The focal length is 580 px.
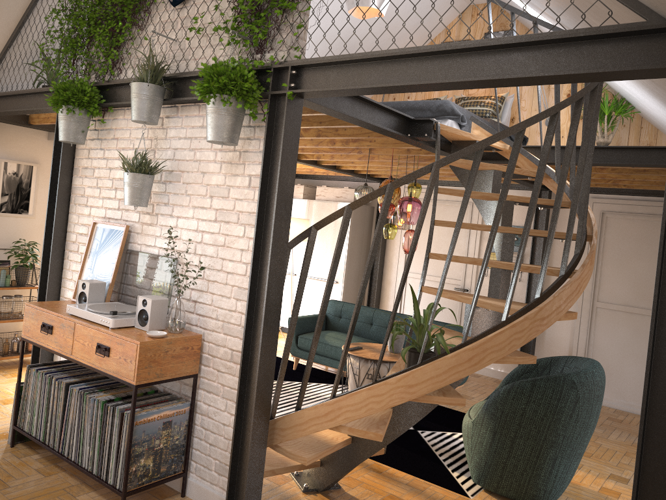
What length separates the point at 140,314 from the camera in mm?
3381

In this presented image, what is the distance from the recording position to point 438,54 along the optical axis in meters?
2.56

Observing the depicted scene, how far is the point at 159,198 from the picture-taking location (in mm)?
3760

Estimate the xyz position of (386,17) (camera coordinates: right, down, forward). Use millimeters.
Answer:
(663, -2562, 7118)

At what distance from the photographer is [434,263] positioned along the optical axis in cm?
775

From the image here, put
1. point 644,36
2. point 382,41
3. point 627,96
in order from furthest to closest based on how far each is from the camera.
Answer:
point 382,41 > point 627,96 > point 644,36

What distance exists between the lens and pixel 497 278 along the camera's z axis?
359 cm

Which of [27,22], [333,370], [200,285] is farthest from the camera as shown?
[333,370]

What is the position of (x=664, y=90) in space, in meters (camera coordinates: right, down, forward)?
(2.02, -0.83, 3.52)

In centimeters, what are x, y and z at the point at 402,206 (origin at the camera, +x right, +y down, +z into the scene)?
(62, -17, 512)

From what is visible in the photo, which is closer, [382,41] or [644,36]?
[644,36]

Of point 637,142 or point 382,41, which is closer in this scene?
point 637,142

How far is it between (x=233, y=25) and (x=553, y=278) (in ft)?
16.7

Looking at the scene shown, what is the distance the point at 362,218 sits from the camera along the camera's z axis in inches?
321

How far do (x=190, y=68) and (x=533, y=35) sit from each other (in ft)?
7.07

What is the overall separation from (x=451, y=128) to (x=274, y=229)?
5.83 ft

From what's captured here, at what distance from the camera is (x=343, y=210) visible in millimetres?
3096

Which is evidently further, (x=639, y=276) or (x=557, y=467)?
(x=639, y=276)

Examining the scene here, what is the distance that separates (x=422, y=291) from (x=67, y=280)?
266 centimetres

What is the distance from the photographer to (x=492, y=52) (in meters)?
2.42

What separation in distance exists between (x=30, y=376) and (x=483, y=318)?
9.53 ft

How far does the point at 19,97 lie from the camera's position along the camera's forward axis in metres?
4.92

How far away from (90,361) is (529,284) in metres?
5.20
